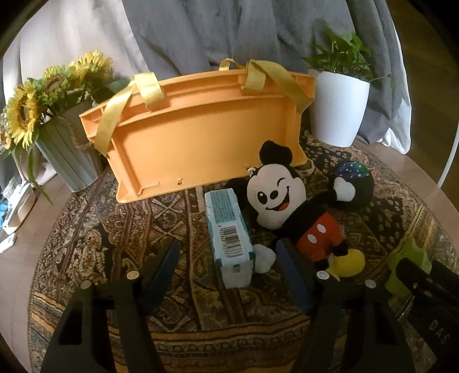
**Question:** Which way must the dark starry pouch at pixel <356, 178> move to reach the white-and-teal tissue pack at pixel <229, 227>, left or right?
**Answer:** left

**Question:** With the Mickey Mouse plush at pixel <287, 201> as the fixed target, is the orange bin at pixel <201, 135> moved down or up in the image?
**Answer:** down

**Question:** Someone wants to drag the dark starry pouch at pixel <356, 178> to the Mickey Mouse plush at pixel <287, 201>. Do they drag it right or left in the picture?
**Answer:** left

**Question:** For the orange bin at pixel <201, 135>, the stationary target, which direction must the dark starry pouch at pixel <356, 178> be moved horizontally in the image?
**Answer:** left

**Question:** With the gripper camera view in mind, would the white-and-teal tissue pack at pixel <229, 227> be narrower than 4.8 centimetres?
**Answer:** Yes.

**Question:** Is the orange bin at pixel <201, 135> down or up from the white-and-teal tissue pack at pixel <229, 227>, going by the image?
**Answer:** up

